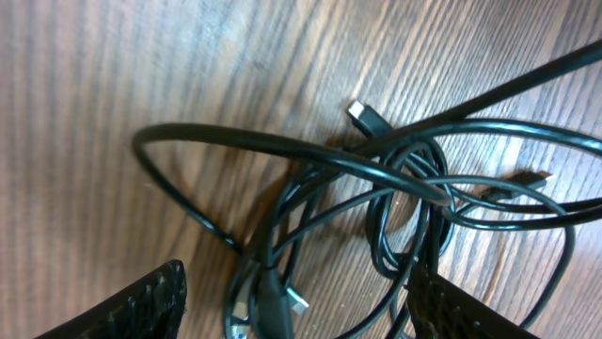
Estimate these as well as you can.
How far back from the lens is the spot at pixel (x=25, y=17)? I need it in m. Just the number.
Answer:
0.126
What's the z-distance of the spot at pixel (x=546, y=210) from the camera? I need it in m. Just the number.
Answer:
0.166
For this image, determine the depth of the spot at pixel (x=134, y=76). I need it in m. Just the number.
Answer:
0.138
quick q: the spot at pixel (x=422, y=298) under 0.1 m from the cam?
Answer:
yes
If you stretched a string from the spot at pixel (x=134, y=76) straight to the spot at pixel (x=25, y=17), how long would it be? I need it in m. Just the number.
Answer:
0.045
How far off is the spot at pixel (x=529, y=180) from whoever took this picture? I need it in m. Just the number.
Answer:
0.182
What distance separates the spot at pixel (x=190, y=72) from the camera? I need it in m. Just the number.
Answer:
0.141
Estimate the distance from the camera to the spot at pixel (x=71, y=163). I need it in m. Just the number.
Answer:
0.142
